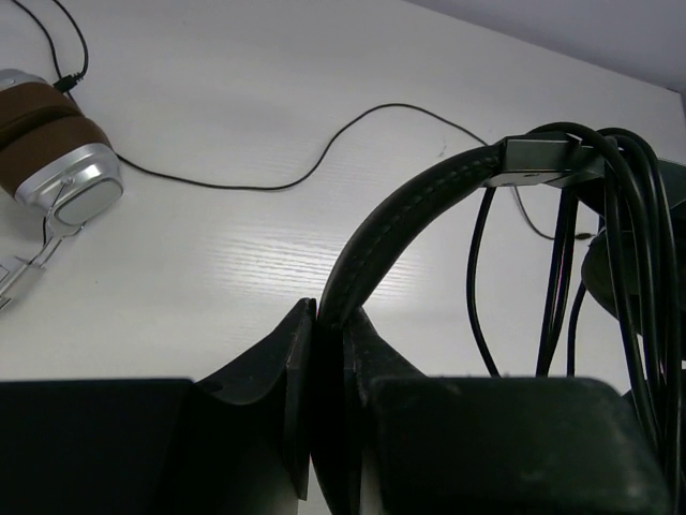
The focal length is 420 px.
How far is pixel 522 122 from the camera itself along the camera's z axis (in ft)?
1.711

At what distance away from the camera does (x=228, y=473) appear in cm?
4.9

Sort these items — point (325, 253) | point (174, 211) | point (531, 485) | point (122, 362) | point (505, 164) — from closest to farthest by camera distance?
point (531, 485) < point (505, 164) < point (122, 362) < point (174, 211) < point (325, 253)

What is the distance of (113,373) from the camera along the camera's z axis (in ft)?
1.027

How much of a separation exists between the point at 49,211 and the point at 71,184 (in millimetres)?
23

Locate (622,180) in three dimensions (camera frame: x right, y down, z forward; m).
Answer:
(0.080, -0.024, 0.120)

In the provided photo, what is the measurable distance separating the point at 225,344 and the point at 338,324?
10.08 inches

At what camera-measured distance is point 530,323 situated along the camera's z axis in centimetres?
46.3

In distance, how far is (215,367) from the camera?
13.39 inches

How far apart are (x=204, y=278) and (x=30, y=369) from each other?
0.444 ft

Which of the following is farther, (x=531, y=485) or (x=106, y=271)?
(x=106, y=271)

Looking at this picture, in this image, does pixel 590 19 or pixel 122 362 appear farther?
pixel 590 19

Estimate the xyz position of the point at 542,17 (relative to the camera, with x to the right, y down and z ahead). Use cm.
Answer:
(24.8, -31.0, 52.3)

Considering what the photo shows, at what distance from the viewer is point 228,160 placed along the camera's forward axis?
37.7 centimetres

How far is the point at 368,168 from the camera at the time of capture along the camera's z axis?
42.8cm

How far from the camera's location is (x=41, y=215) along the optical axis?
0.903 ft

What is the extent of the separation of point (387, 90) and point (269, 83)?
5.13 inches
